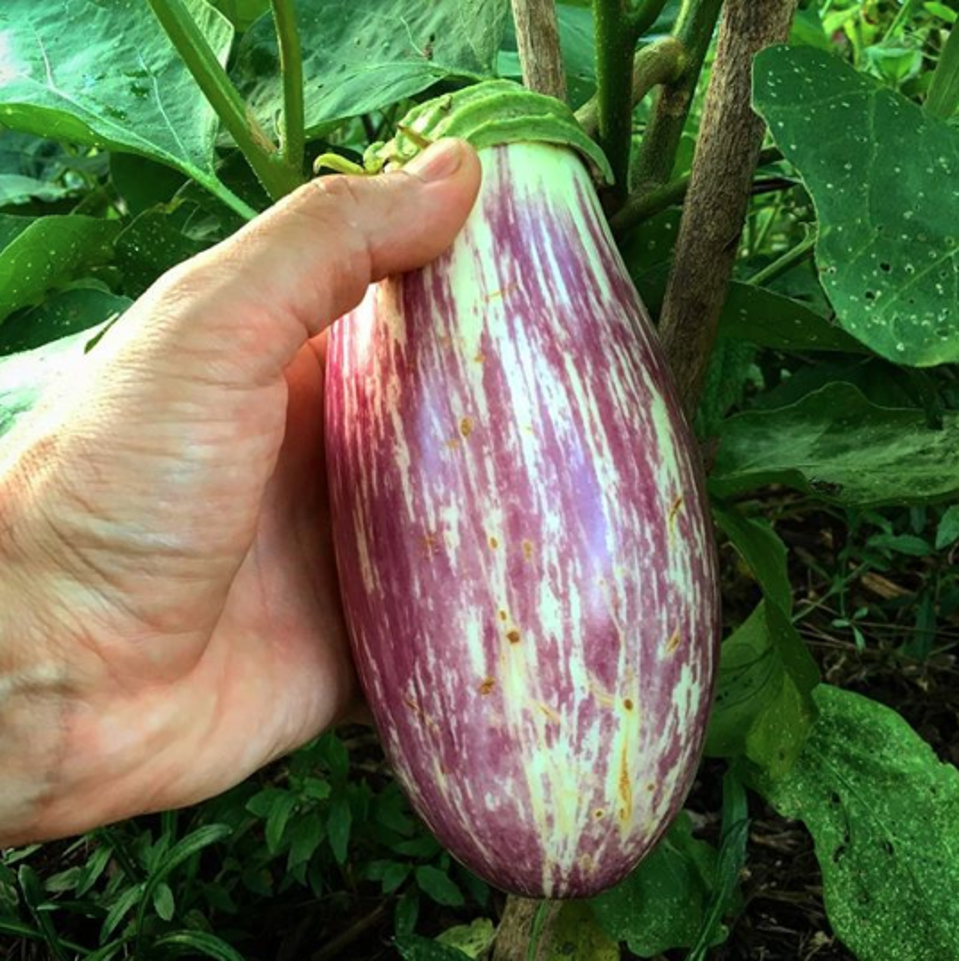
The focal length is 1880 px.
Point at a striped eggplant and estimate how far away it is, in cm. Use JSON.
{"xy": [526, 527], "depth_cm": 41.0}
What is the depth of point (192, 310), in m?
0.43
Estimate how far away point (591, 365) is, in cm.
42.0
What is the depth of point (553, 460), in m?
0.41
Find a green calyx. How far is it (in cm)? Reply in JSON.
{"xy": [487, 124], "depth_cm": 42.8}
